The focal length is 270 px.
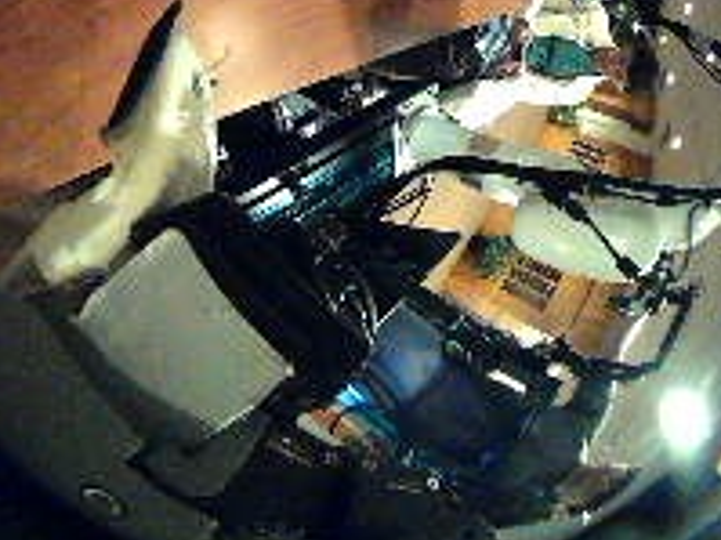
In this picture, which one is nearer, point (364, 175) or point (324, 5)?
point (324, 5)

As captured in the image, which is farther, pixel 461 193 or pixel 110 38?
pixel 461 193

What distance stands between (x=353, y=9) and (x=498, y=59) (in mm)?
765

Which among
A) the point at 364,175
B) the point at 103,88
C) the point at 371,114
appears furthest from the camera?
the point at 364,175

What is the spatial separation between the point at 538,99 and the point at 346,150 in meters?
1.211

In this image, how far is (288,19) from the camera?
14.9cm

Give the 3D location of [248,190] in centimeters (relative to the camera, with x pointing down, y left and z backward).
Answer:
(-8.5, 13.5, -31.5)

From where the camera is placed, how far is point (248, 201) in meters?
0.325

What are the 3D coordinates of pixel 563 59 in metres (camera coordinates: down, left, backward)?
(-0.704, -0.889, -0.752)

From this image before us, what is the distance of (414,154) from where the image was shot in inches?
18.05

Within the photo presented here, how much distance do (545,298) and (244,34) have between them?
214.19 inches

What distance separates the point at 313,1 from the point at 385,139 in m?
0.293

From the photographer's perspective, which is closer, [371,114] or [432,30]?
[432,30]

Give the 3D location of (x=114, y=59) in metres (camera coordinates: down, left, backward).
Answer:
(-0.105, 0.165, -0.101)

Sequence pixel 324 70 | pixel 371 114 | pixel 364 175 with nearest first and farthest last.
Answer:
pixel 324 70 → pixel 371 114 → pixel 364 175

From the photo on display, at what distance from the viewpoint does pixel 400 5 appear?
202mm

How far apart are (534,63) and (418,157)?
0.969 meters

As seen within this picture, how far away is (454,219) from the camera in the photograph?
356.0 centimetres

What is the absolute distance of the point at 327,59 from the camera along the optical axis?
0.660ft

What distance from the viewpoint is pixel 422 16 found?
23.2 cm

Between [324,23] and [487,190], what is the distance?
34.6 cm

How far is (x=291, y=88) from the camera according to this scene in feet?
0.660

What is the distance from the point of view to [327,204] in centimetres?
43.5
